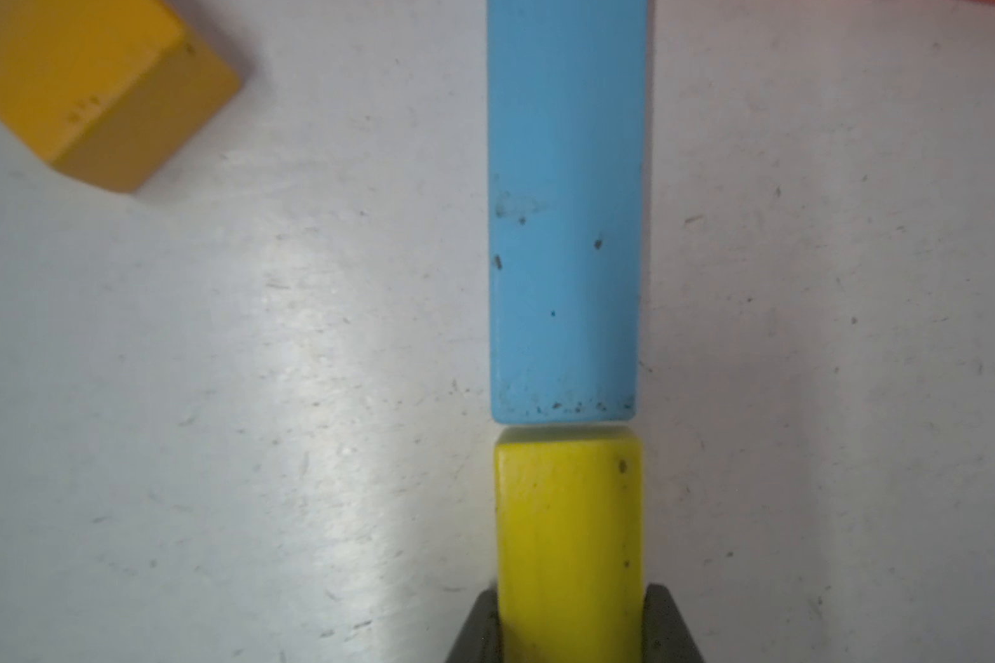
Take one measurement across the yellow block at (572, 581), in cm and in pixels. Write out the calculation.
True span ≈ 2.7 cm
Opposite edges: (497, 583), (643, 581)
Apparent span = √((643 - 497)² + (583 - 581)²) = 146 px
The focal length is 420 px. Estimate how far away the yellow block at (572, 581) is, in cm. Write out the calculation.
Depth = focal length · true span / apparent span = 420 · 2.7 / 146 = 7.8 cm
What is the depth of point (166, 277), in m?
0.08
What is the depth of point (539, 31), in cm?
7.5
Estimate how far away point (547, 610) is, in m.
0.08
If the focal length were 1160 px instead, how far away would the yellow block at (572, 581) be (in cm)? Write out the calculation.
Depth = focal length · true span / apparent span = 1160 · 2.7 / 146 = 21.5 cm
